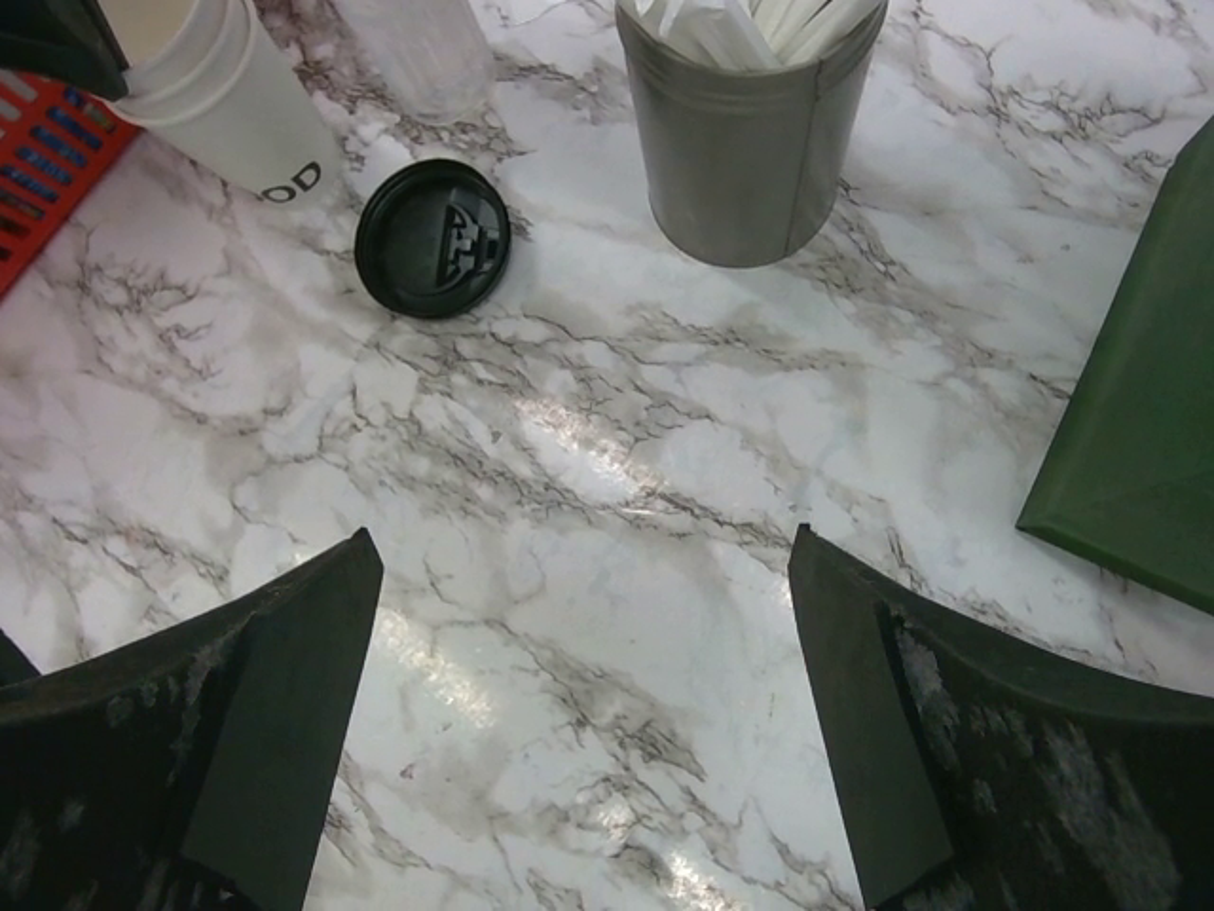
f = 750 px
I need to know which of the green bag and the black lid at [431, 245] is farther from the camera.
black lid
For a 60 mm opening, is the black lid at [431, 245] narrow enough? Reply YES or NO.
NO.
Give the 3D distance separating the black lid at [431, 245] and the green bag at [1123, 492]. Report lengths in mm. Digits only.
360
